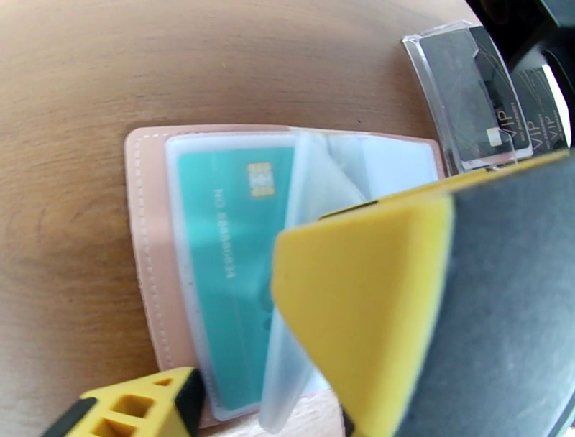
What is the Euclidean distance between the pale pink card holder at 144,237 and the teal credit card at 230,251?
Approximately 28 mm
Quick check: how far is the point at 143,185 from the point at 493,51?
Approximately 200 mm
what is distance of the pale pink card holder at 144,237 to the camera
Approximately 86 mm
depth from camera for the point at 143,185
Approximately 87 mm
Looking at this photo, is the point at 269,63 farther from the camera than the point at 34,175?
Yes
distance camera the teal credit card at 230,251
Approximately 97 mm
